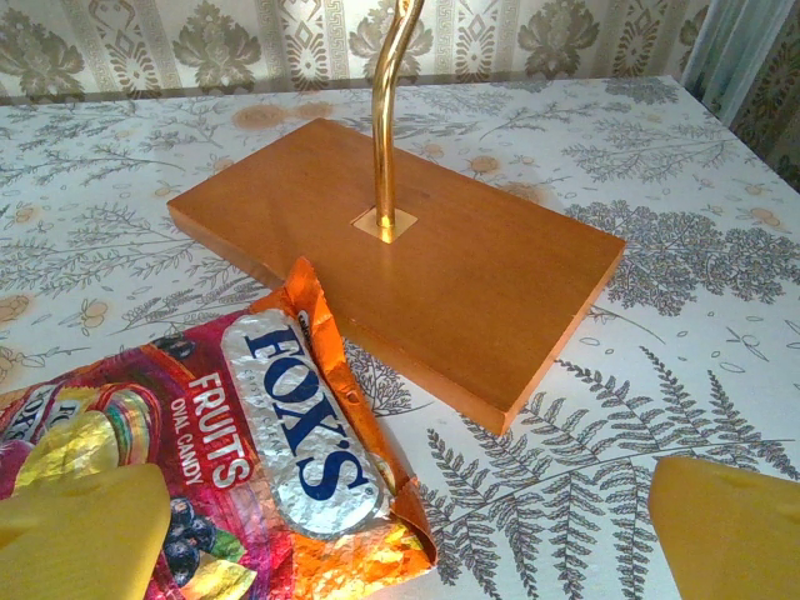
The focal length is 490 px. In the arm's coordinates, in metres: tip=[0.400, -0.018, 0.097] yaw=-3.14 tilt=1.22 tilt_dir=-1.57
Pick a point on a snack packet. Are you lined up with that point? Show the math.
Snack packet: at (295, 500)
Where the gripper would land if it went straight down: (412, 588)
Gap right in the image: about -0.034 m
Gap up in the image: about 0.019 m
Image right, in the arm's axes = (cos(yaw), sin(yaw)) = (cos(-3.14), sin(-3.14)) = (-1.000, -0.002)
Image up, in the arm's axes = (-sin(yaw), cos(yaw)) = (0.002, -1.000)
Move = gap right * image right + gap up * image up = -0.034 * (-1.000, -0.002) + 0.019 * (0.002, -1.000) = (0.034, -0.019) m
Goal = tip + move = (0.400, -0.018) + (0.034, -0.019) = (0.434, -0.037) m
Distance to move = sqrt(0.034^2 + (-0.019)^2) = 0.039 m
Lined up (within 0.02 m)? 0.039 >= 0.02, so no
